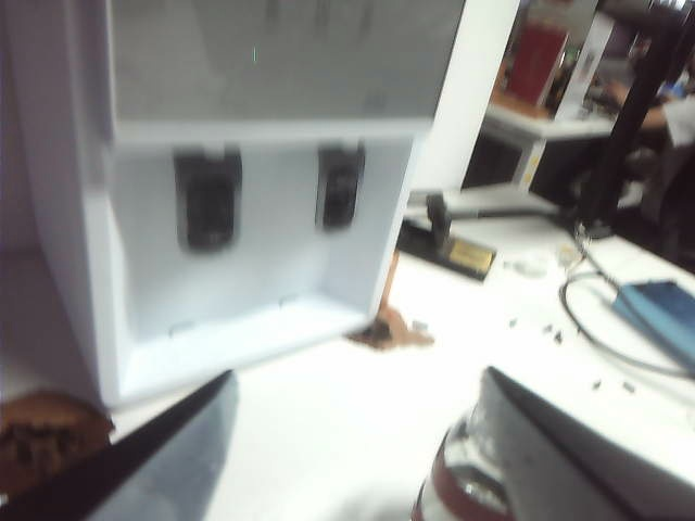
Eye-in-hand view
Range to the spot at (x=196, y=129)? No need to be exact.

~27 cm

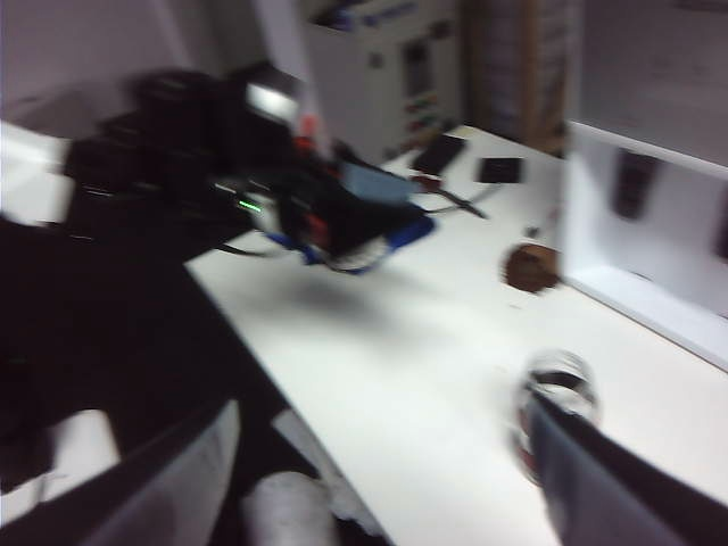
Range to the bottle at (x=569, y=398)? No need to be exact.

~42 cm

